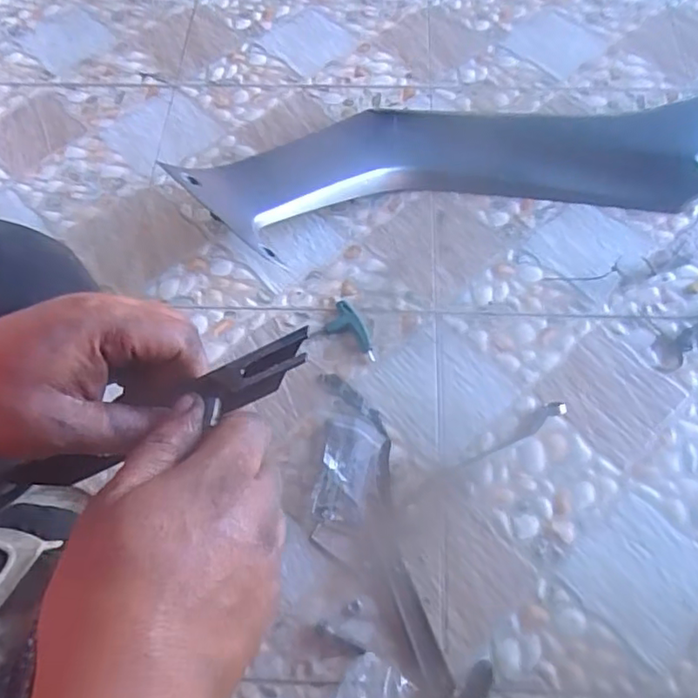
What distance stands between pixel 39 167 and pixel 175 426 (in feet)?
2.475

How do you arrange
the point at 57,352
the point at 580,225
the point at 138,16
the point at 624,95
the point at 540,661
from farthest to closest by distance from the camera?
the point at 138,16 > the point at 624,95 > the point at 580,225 > the point at 540,661 > the point at 57,352

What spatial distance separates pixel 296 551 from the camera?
63.5 cm

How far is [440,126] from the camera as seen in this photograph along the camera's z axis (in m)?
0.810

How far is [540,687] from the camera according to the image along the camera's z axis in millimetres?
564

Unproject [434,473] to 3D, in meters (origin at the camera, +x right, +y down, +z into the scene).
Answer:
(0.095, 0.135, 0.658)

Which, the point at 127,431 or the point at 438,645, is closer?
the point at 127,431

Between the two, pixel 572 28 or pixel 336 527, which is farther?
pixel 572 28

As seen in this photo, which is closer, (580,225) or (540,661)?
(540,661)

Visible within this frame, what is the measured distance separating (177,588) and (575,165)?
756 mm

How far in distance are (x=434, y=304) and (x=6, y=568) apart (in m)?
0.533

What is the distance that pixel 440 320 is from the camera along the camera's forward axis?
0.737 meters

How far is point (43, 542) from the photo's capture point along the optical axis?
0.597 m

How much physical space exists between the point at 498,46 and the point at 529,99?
0.390 ft

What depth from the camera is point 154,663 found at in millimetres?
200

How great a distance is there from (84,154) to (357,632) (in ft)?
2.412

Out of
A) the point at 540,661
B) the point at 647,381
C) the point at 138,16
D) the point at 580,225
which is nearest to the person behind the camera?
the point at 540,661

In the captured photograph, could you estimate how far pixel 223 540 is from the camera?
0.228m

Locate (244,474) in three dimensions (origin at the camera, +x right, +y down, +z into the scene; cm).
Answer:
(-4.3, 5.2, 25.0)

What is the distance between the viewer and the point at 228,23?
97.3cm

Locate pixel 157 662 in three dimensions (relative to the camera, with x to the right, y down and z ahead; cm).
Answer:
(-6.2, 10.2, 20.0)

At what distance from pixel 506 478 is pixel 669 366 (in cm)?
24.6

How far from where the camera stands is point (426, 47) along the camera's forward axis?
3.025 feet
